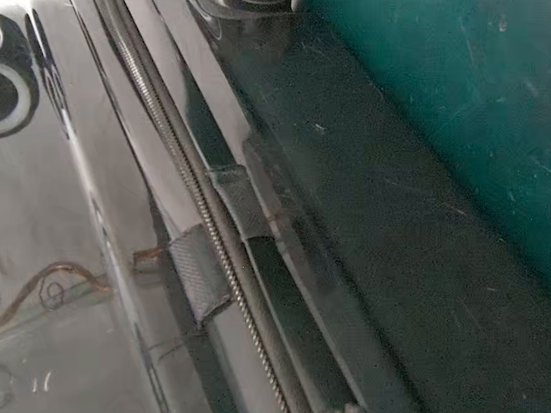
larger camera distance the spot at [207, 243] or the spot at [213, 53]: the spot at [213, 53]
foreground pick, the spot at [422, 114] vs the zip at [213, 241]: the zip at [213, 241]
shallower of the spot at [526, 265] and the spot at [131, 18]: the spot at [526, 265]
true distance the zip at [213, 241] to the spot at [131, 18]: 4.7 inches
